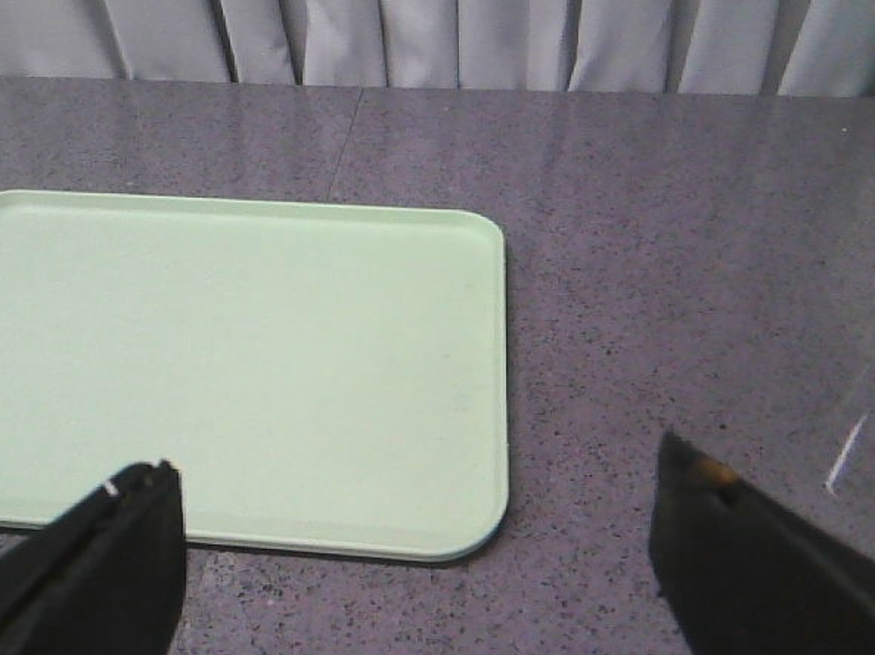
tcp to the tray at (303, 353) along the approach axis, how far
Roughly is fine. about 27 cm
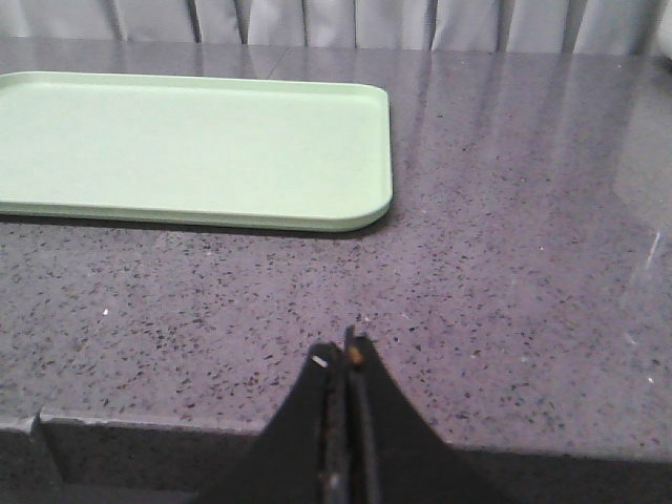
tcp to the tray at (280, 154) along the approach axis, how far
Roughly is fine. about 27 cm
